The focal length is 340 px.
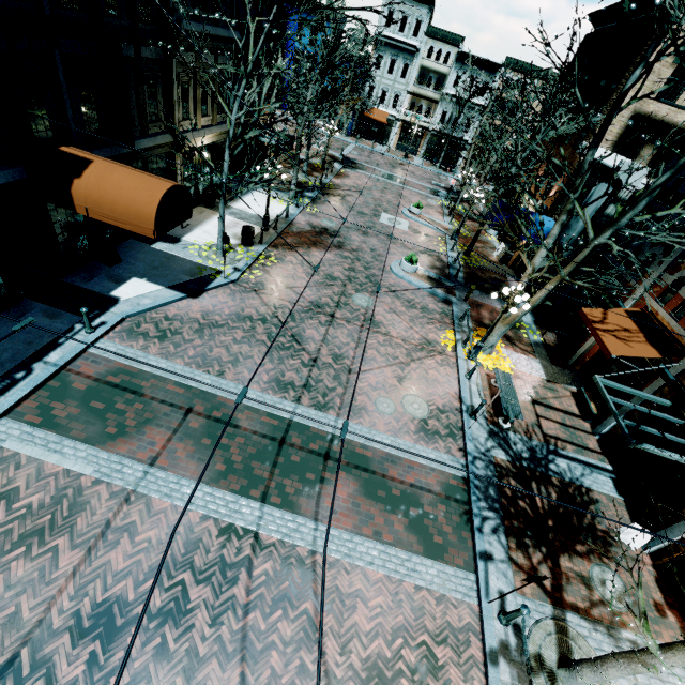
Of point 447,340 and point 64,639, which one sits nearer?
point 64,639

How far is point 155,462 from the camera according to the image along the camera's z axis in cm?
821

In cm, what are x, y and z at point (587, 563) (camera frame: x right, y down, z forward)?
(643, 581, 901)

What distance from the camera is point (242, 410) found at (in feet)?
32.5

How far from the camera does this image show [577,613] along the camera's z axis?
800 cm

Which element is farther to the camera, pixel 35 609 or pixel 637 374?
pixel 637 374

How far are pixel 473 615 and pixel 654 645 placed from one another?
312cm

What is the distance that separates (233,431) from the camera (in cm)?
934

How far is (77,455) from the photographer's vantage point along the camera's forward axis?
7.90 m

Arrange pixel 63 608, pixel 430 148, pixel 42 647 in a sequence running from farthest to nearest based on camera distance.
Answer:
pixel 430 148, pixel 63 608, pixel 42 647

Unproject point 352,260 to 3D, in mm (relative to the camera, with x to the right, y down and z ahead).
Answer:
(553, -4456, 18641)

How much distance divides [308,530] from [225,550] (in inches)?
72.6

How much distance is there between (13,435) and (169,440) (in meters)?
3.30

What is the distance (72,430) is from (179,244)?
9519mm

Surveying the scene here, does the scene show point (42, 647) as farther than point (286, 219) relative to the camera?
No

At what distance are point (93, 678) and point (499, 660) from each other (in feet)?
24.3

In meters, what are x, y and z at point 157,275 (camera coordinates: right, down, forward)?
(-7.13, -2.58, 13.23)

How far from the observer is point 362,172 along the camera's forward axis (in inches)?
1280

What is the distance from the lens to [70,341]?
9969mm

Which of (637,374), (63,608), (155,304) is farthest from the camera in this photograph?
(637,374)

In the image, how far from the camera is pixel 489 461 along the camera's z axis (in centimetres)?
1064

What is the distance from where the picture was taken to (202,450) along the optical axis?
28.7 ft

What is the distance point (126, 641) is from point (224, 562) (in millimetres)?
1840
